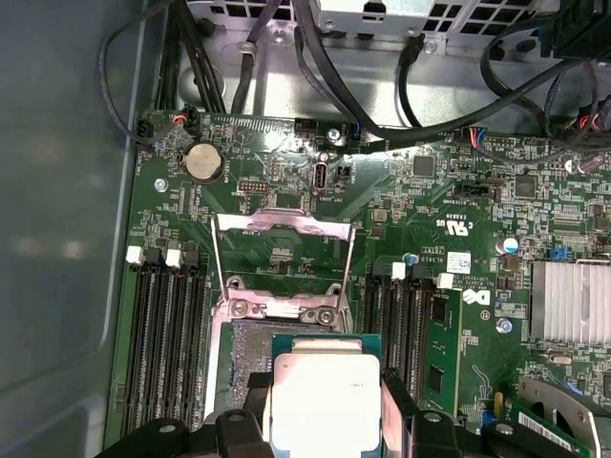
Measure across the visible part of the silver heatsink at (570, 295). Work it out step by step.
True size: about 4.1 cm
Opposite edges: (569, 342), (572, 263)
Size in pixels = sqrt((572 - 569)^2 + (342 - 263)^2) = 79 px
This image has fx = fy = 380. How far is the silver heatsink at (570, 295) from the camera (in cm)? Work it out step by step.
Distance = focal length * true size / size in pixels = 380 * 4.1 / 79 = 19.7 cm
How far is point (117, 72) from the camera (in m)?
0.191
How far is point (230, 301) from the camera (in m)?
0.201
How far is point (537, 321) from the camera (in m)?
0.200
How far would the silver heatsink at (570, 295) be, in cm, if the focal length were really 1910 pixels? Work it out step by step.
Distance = focal length * true size / size in pixels = 1910 * 4.1 / 79 = 99.1 cm
